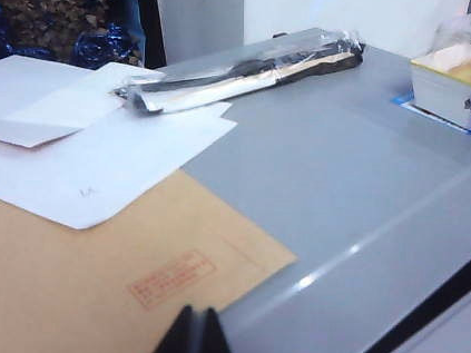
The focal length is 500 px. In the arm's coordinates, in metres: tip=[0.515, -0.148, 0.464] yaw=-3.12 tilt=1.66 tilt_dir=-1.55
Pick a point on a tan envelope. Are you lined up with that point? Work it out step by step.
Tan envelope: at (28, 277)
Going straight down, the gripper lands: below the image
Error right in the image ≈ -0.088 m
Error up in the image ≈ 0.097 m
Image right, in the arm's axes = (cos(yaw), sin(yaw)) = (cos(-3.12), sin(-3.12)) = (-1.000, -0.022)
Image up, in the arm's axes = (-sin(yaw), cos(yaw)) = (0.022, -1.000)
Move = error right * image right + error up * image up = -0.088 * (-1.000, -0.022) + 0.097 * (0.022, -1.000) = (0.090, -0.095) m
Target = tip + move = (0.515, -0.148) + (0.090, -0.095) = (0.605, -0.243) m
Distance to move = sqrt(0.090^2 + (-0.095)^2) = 0.131 m
Lined up (within 0.02 m)? 0.131 >= 0.02, so no
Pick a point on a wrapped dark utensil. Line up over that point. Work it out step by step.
Wrapped dark utensil: at (238, 70)
Going straight down, the gripper lands: below the image
Error right in the image ≈ -0.003 m
Error up in the image ≈ 0.304 m
Image right, in the arm's axes = (cos(yaw), sin(yaw)) = (cos(-3.12), sin(-3.12)) = (-1.000, -0.022)
Image up, in the arm's axes = (-sin(yaw), cos(yaw)) = (0.022, -1.000)
Move = error right * image right + error up * image up = -0.003 * (-1.000, -0.022) + 0.304 * (0.022, -1.000) = (0.010, -0.304) m
Target = tip + move = (0.515, -0.148) + (0.010, -0.304) = (0.525, -0.452) m
Distance to move = sqrt(0.010^2 + (-0.304)^2) = 0.304 m
Lined up already (within 0.02 m)? 0.304 >= 0.02, so no
